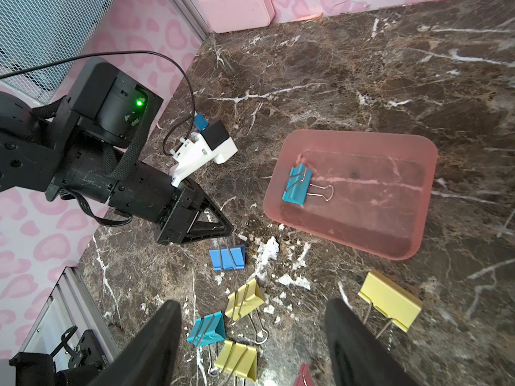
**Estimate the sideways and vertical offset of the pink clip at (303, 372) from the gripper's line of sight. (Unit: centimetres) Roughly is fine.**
right by 6, down by 19

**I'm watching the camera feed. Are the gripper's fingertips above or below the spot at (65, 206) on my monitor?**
below

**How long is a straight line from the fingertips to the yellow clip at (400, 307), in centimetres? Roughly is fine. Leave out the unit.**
21

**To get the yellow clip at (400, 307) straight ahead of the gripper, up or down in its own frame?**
down

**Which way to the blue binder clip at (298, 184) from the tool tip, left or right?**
right

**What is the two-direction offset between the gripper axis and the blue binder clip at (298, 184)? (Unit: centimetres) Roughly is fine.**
right by 7, down by 6

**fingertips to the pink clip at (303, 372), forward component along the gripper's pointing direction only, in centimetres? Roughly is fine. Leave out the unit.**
7

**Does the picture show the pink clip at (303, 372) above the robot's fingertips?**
no

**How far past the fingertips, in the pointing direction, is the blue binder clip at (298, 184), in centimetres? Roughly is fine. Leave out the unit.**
23

